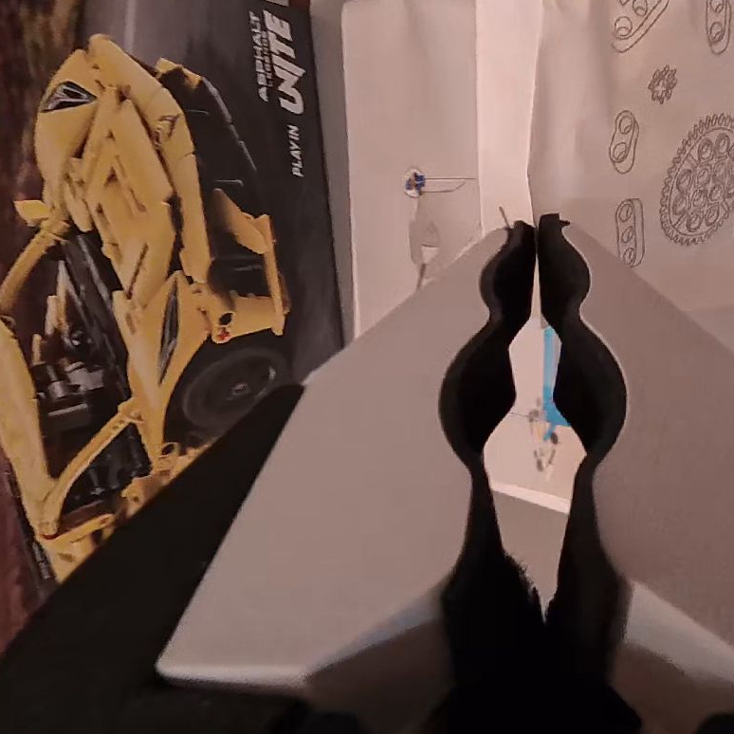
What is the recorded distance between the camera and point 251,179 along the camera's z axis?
1.451 ft

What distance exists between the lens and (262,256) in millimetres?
446

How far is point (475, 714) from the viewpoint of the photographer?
1.159ft

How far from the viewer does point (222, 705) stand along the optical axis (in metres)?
0.068

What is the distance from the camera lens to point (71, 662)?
0.074 m

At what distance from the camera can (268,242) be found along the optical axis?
448mm

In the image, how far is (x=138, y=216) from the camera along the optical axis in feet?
1.323
